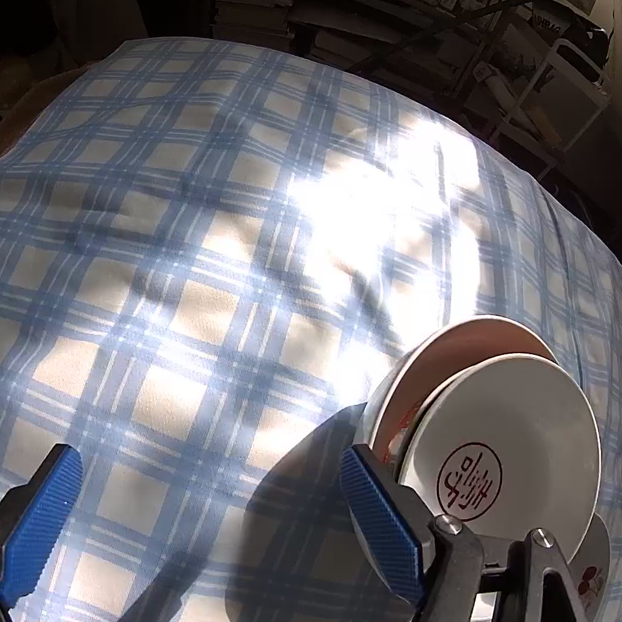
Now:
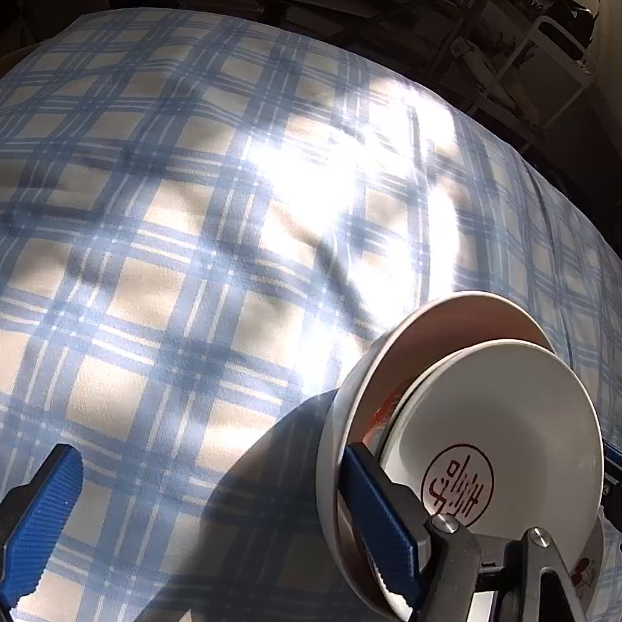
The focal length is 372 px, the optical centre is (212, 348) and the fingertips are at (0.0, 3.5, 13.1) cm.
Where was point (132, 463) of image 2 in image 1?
[190, 461]
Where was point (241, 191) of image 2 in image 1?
[287, 224]
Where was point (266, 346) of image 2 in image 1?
[309, 361]
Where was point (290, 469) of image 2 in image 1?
[327, 469]
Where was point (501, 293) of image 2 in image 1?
[515, 317]
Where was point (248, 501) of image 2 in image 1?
[289, 496]
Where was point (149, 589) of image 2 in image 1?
[196, 576]
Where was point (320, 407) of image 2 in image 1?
[353, 416]
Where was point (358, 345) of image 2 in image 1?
[387, 362]
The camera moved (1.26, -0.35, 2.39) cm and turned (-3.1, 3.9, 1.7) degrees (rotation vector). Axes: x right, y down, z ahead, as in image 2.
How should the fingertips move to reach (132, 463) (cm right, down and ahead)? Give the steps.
Match in image 1: (190, 461)
Lens distortion: too large to triangulate
Depth by eye ≈ 14.6 cm
Right of the camera ≈ -3.3 cm
Down from the camera ≈ 4.8 cm
From the fingertips = (right, down, depth) - fingertips = (-3.3, 4.8, 14.6) - (0.0, 3.5, 13.1) = (-3.3, 1.3, 1.5) cm
Is that point where the fingertips would close? maybe
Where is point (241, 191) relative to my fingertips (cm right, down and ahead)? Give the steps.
Match in image 1: (287, 224)
Lens distortion: too large to triangulate
Depth by eye ≈ 18.0 cm
Right of the camera ≈ 1.5 cm
Down from the camera ≈ -8.1 cm
From the fingertips = (right, down, depth) - fingertips = (1.5, -8.1, 18.0) - (0.0, 3.5, 13.1) = (1.5, -11.6, 4.9) cm
Is that point where the fingertips would close? no
